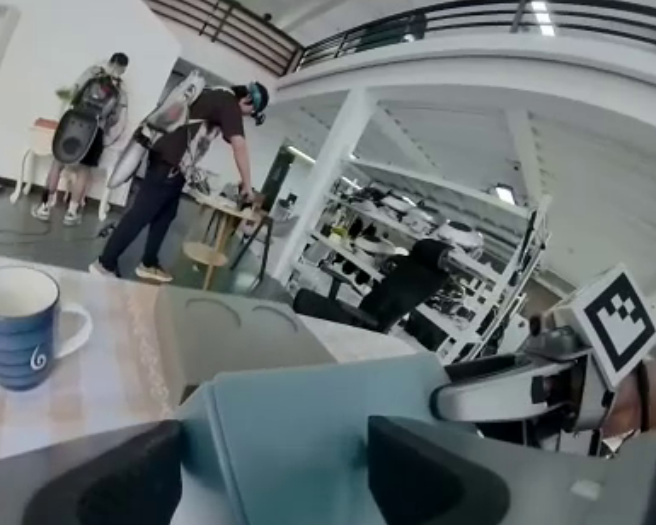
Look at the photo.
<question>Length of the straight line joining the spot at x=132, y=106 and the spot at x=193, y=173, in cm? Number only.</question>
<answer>178.9</answer>
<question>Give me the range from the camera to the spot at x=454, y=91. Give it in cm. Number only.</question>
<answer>190.5</answer>
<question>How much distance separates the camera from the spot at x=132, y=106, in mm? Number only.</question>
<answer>2075</answer>
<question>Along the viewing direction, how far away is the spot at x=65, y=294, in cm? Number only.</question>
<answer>23.6</answer>
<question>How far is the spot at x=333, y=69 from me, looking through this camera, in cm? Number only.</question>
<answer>288.9</answer>
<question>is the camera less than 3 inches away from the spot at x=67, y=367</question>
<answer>Nope.</answer>
